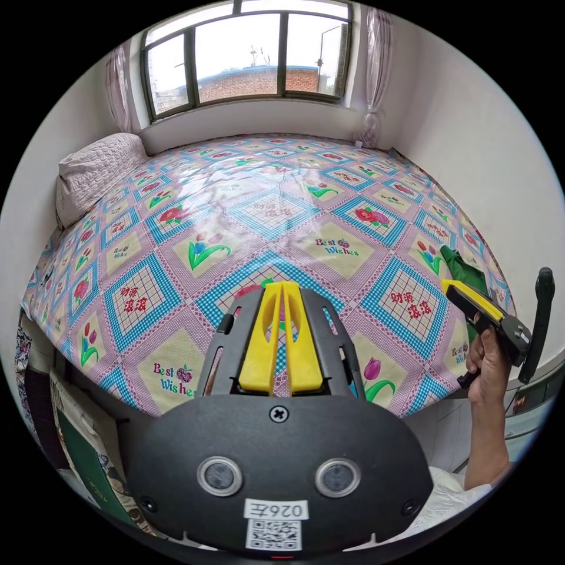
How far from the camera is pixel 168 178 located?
812 millimetres

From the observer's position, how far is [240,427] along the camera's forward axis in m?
0.043

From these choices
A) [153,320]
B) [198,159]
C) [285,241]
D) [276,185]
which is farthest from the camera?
[198,159]

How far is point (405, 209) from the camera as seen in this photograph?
2.177 ft

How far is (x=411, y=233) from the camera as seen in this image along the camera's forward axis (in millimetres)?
564

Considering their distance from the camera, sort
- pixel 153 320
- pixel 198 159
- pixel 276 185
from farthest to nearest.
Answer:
1. pixel 198 159
2. pixel 276 185
3. pixel 153 320

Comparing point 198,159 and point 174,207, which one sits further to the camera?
point 198,159

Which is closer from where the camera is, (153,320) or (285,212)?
(153,320)

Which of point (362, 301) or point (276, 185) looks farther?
point (276, 185)

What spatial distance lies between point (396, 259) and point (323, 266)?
27.7cm

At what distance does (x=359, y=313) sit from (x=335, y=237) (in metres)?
0.265

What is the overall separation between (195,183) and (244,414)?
1.032 m

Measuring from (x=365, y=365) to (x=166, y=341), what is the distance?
479mm

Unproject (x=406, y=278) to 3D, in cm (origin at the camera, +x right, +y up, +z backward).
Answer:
(39.1, 2.9, -44.8)

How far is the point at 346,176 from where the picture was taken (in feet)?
2.599

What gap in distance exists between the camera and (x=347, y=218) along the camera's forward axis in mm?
578

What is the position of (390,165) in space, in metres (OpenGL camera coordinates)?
(0.939, 1.080, -1.058)

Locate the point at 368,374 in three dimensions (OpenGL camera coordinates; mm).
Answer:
(190, -198, -318)

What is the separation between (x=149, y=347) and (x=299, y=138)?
2.026m

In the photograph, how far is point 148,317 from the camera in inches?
14.19

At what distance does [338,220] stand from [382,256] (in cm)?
20.4

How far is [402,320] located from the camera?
0.379 meters

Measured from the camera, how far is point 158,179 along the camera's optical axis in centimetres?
82.6
